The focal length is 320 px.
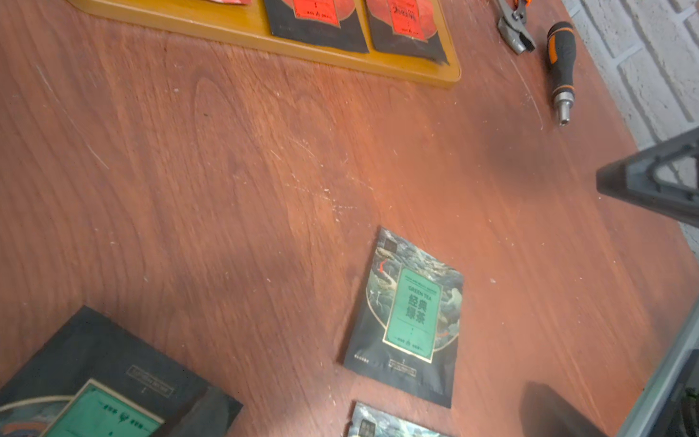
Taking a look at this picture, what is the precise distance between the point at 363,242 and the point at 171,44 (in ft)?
0.544

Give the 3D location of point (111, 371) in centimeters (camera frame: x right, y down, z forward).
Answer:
(-10.0, 6.1, 14.6)

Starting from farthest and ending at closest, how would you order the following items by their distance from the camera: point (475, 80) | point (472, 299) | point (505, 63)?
1. point (505, 63)
2. point (475, 80)
3. point (472, 299)

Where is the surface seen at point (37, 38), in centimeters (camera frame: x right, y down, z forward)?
(-15.8, -8.6, 17.8)

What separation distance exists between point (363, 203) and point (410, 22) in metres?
0.177

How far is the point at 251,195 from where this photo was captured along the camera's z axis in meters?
0.197

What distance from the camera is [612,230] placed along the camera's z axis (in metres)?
0.364

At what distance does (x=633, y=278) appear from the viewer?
0.353 meters

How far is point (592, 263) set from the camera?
326 millimetres

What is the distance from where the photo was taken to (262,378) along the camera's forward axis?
170 millimetres

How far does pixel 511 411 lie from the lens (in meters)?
0.224

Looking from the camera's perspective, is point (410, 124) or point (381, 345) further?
point (410, 124)

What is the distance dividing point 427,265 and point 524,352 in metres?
0.108

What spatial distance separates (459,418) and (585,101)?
45.5 centimetres

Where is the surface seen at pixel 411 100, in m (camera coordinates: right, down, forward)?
(0.057, -0.098, 0.282)

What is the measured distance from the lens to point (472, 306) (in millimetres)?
239

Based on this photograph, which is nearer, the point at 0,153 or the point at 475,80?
the point at 0,153

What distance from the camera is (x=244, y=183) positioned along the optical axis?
0.198 metres

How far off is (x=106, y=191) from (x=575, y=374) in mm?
358

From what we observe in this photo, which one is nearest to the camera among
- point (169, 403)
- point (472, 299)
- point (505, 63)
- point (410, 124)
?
point (169, 403)

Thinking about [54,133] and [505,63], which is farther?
[505,63]

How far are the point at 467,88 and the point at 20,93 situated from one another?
32.7 cm

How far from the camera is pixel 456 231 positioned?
25.6 centimetres
